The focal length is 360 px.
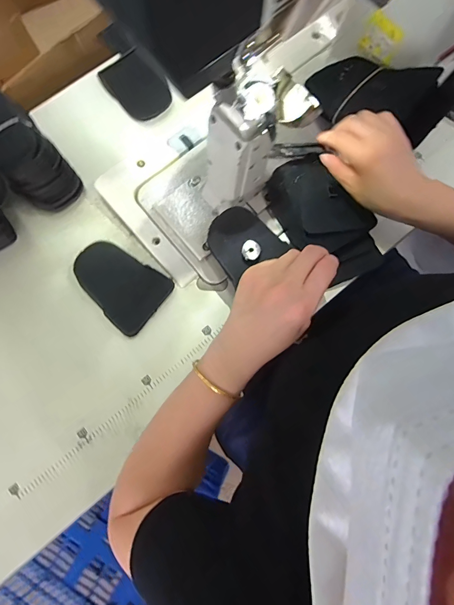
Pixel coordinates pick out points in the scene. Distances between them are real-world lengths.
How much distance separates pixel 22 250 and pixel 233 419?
1.335 feet

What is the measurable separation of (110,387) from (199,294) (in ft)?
0.542

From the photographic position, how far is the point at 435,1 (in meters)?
0.398

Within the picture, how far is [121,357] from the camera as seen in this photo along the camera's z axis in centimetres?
46.4

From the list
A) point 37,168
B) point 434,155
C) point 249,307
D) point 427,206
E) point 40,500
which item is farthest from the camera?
point 434,155

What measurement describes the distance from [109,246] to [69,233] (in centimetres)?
6.6

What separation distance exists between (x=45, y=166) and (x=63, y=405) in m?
0.314

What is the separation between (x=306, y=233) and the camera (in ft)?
1.531

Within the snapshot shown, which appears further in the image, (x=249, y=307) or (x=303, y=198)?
(x=303, y=198)

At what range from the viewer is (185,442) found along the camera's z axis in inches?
13.59

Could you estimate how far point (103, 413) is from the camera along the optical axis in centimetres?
44.8

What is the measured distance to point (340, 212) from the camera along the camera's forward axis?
0.468 meters

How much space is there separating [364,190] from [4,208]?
1.621 feet

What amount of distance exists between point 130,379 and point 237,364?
18.6 centimetres

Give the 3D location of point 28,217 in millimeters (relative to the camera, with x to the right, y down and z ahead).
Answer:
(-291, -125, 527)

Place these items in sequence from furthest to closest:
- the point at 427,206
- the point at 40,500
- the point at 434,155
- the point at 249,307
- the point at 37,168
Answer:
the point at 434,155
the point at 37,168
the point at 40,500
the point at 427,206
the point at 249,307

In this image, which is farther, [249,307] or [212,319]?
[212,319]

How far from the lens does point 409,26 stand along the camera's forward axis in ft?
1.418

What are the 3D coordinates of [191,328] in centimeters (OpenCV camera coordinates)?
(-4.6, 3.4, 47.3)

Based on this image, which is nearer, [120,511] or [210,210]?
[120,511]

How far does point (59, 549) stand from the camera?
0.890m

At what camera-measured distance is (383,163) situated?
0.372 m

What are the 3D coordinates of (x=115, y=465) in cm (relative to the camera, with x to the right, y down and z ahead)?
(-13.3, 19.5, 43.0)
